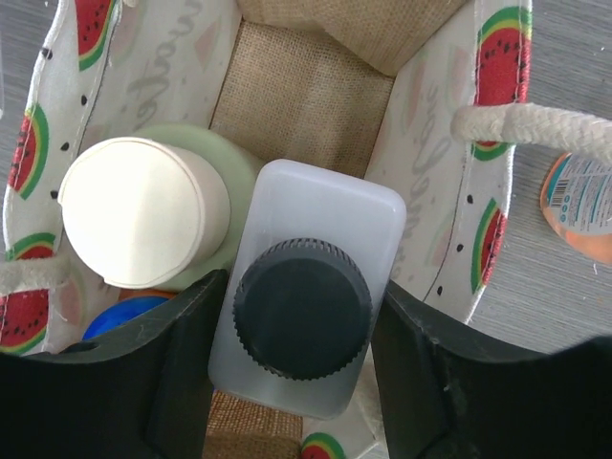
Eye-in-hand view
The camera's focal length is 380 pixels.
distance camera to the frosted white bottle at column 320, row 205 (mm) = 104
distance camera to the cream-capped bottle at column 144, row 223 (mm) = 113
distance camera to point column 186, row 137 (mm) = 144
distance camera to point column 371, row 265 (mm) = 105
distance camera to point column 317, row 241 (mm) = 101
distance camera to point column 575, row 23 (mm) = 248
